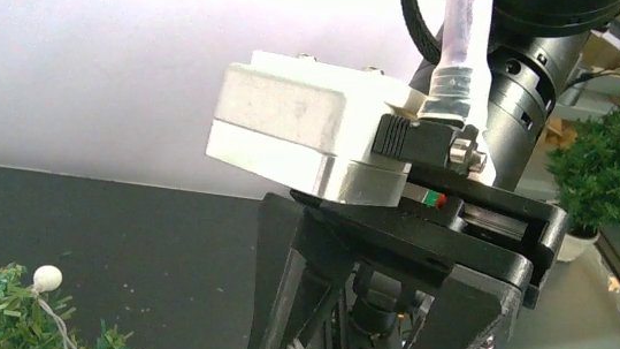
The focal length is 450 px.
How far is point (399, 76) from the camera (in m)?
0.73
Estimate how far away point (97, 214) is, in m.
0.73
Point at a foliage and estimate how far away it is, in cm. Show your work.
Pixel: (615, 166)
Endpoints: (606, 114), (613, 224)
Size in the image = √((613 − 606)² + (224 − 114)²) = 110 px
Actual size ≈ 17.6 cm
Distance = focal length × actual size ÷ size in the image = 450 × 17.6 ÷ 110 = 72.0 cm
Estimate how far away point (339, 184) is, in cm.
9.5
